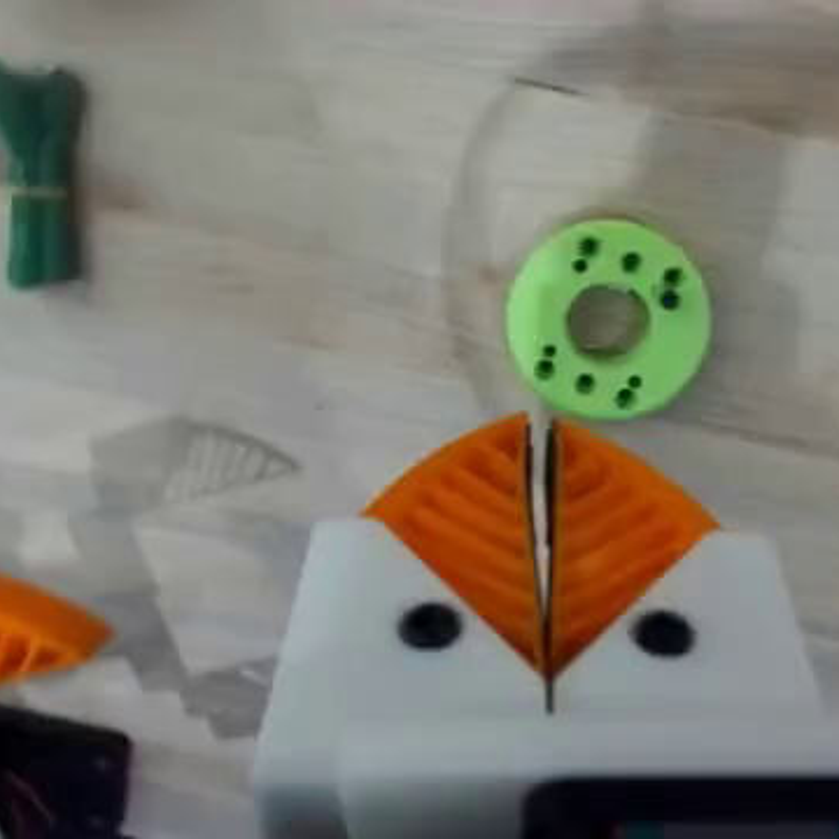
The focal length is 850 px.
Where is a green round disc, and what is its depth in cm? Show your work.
Location: (604, 383)
Edges: (506, 319), (709, 319)
Span in pixels = 709 − 506 = 203 px
True span ≈ 8.8 cm
Depth = focal length × true span / span in pixels = 850 × 8.8 / 203 = 36.8 cm
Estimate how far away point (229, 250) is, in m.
0.395
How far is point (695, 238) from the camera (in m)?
0.379
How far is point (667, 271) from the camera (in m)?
0.370
